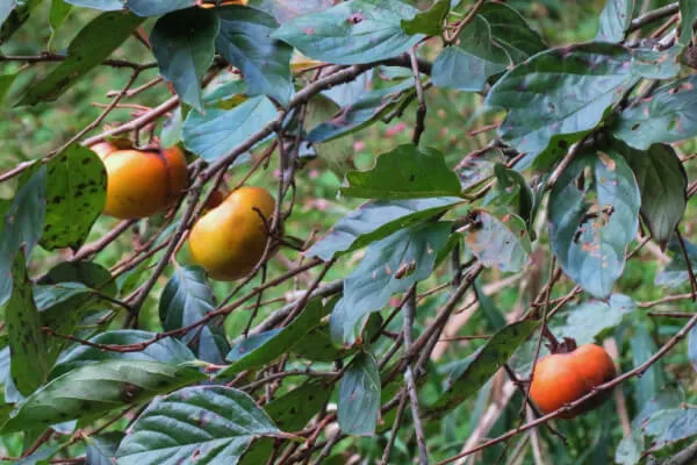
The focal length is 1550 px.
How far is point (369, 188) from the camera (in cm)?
96.4
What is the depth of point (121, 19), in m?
1.080
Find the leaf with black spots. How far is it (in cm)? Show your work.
Position in the image: (594, 220)
Edge pixels: (588, 292), (600, 150)
Apparent size = √((600 - 588)² + (292 - 150)²) = 143 px
Actual size ≈ 9.0 cm
Depth = focal length · actual size / apparent size = 1550 · 9.0 / 143 = 97.6 cm
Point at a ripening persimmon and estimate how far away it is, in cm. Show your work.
Position in the image: (141, 179)
Edge pixels: (107, 179), (187, 179)
Apparent size = 187 - 107 = 80 px
Actual size ≈ 6.6 cm
Depth = focal length · actual size / apparent size = 1550 · 6.6 / 80 = 127.9 cm
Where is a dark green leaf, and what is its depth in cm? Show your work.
Position in the image: (376, 223)
Edge pixels: (306, 252), (461, 199)
Apparent size = √((461 - 306)² + (252 - 199)²) = 164 px
Actual size ≈ 11.0 cm
Depth = focal length · actual size / apparent size = 1550 · 11.0 / 164 = 104.0 cm
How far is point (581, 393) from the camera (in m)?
1.281
